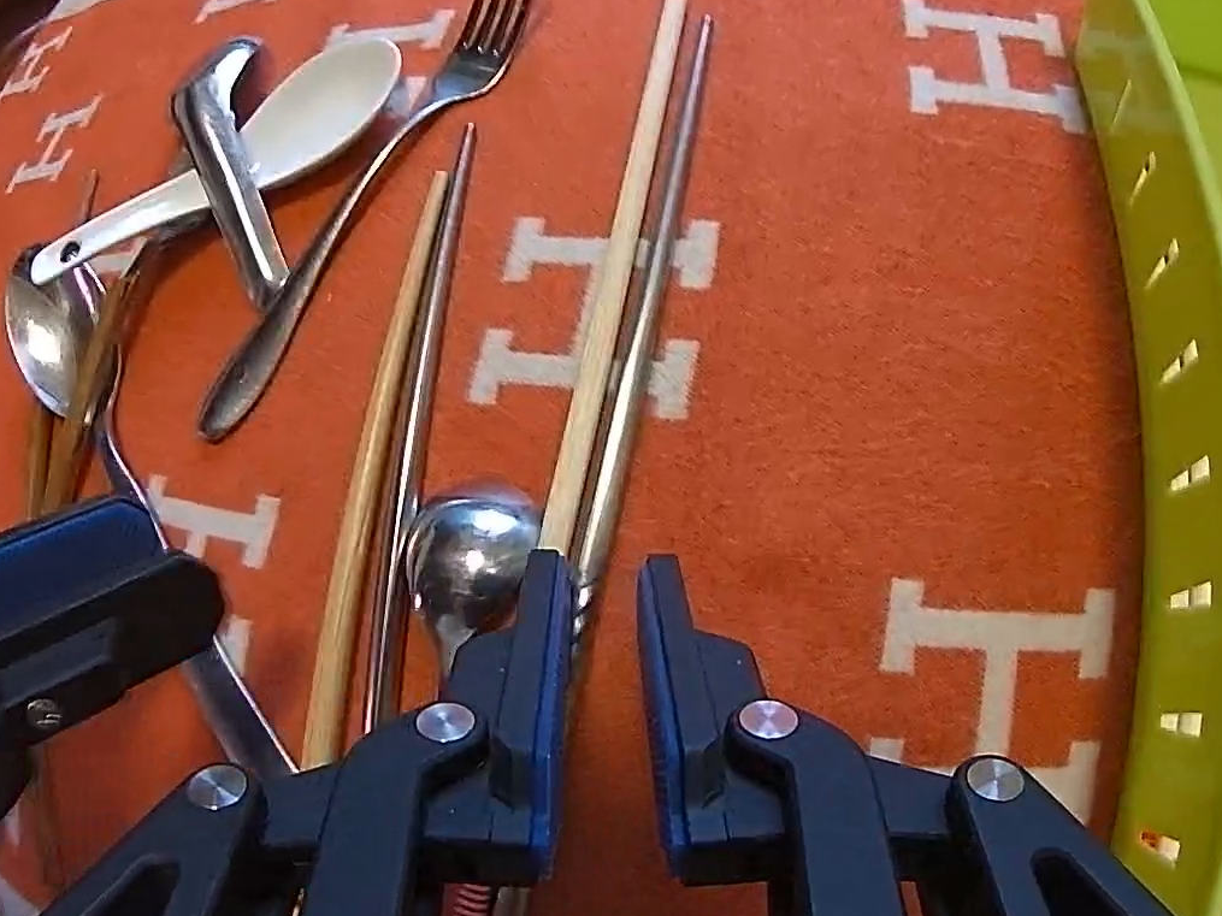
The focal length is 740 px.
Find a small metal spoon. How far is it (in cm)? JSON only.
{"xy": [473, 538], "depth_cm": 13.7}
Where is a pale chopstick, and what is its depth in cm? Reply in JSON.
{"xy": [385, 391], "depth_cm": 15.3}
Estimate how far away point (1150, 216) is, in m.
0.109
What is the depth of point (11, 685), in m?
0.074
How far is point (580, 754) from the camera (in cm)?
12.2
